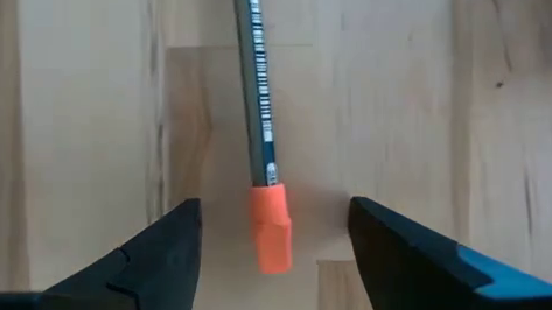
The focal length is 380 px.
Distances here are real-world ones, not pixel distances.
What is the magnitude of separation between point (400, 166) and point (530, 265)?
0.156ft

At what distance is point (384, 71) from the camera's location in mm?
109

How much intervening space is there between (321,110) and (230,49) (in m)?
0.031

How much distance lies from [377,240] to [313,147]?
3.2 centimetres

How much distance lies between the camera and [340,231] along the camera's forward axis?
11.2cm

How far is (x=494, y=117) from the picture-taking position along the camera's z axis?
111 millimetres

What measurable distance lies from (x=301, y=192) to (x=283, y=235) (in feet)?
0.051

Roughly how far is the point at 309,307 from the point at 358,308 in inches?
0.57

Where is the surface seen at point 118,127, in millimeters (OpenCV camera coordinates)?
(-46, -8, 108)

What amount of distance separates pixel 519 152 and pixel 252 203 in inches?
3.04

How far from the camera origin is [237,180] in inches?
4.32

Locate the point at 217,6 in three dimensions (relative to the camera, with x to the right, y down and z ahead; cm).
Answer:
(-1.7, -4.2, 10.6)

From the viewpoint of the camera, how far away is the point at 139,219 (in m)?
0.110

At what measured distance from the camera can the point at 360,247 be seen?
101mm

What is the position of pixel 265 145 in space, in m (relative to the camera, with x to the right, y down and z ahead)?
(-0.003, -0.003, 0.102)

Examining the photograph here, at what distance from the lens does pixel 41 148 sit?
0.107m

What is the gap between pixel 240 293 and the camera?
0.112 meters

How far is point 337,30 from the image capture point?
0.354ft
